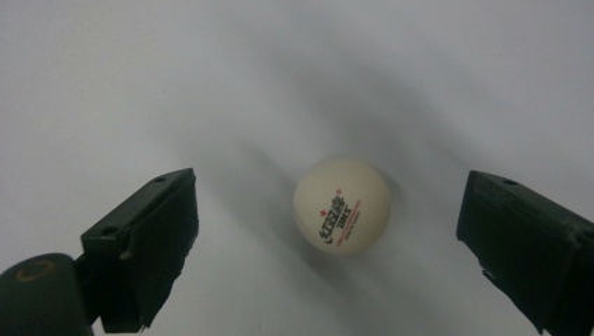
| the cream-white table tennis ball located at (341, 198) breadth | 37 mm |
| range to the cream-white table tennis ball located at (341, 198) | 108 mm |
